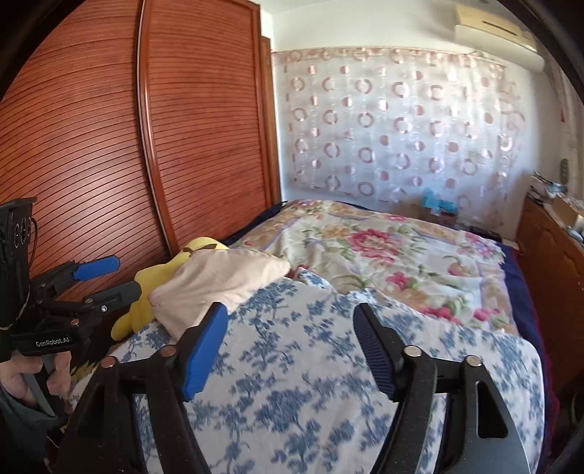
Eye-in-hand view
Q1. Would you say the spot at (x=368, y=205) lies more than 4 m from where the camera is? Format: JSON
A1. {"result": false}

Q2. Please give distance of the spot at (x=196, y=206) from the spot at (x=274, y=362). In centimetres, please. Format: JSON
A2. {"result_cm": 78.2}

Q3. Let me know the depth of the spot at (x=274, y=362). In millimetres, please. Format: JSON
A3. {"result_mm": 284}

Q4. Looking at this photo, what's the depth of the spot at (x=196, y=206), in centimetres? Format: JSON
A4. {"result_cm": 88.6}

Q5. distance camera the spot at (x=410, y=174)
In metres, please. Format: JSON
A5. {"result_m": 1.591}

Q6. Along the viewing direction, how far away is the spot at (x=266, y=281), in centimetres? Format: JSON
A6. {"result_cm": 42.8}

